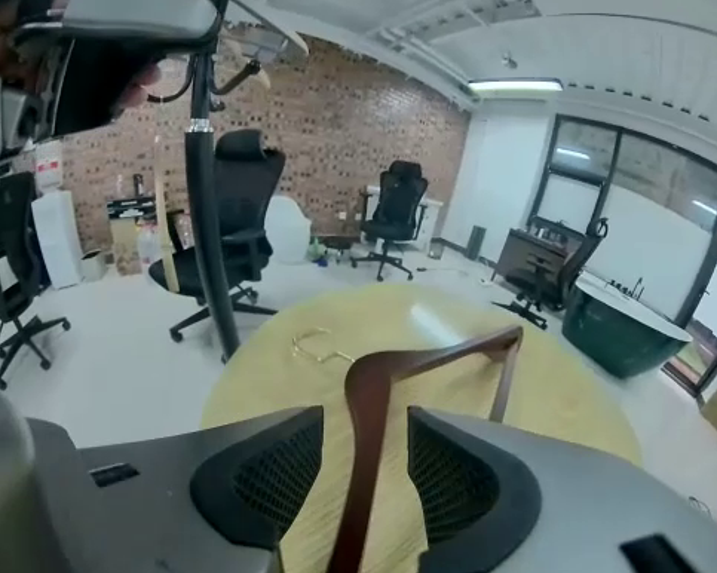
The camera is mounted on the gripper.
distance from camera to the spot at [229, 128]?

2.23 meters

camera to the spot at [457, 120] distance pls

3.78 meters

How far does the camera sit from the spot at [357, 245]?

3.71 meters

